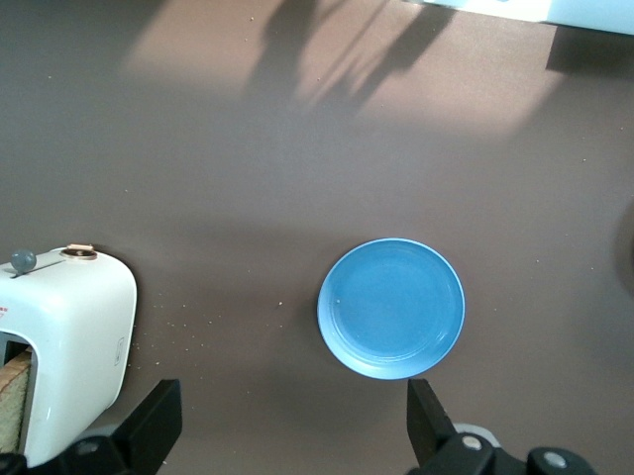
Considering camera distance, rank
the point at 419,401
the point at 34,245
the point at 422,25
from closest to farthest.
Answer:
the point at 419,401 < the point at 422,25 < the point at 34,245

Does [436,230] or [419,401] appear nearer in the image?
[419,401]

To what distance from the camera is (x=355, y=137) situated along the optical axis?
20.02 inches

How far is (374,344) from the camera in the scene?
541mm

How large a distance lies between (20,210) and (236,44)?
0.367m

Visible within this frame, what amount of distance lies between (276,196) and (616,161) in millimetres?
464

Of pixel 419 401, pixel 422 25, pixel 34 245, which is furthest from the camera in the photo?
pixel 34 245

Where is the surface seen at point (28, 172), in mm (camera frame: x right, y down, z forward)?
(-391, -93, 509)

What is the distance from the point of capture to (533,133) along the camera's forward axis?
0.511m

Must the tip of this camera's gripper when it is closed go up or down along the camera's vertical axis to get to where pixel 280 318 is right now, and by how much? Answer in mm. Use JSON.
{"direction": "down", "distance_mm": 46}

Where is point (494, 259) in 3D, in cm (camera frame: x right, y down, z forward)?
(24.4, 2.5, 53.4)

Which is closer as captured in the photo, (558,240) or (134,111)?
(134,111)

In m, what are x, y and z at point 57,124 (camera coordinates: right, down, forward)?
(-0.346, -0.155, 0.501)

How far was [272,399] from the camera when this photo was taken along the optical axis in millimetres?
559

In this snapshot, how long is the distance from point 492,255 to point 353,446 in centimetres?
34.8

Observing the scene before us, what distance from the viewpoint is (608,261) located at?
1.763 feet

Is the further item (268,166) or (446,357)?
(446,357)

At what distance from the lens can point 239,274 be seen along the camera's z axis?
1.747 feet

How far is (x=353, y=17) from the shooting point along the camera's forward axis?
48.8 cm

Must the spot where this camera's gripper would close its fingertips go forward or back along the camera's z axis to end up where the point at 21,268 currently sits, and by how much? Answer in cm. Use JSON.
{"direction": "forward", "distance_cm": 21.8}

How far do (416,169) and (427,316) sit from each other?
0.665ft

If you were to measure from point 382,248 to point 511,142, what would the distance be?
224 millimetres

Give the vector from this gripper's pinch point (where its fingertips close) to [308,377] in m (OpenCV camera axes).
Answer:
(-0.007, 0.135, 0.391)

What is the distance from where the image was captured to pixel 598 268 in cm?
53.9

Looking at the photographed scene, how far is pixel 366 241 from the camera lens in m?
0.528

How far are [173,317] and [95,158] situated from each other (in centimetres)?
23.8

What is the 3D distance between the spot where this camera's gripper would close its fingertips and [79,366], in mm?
356
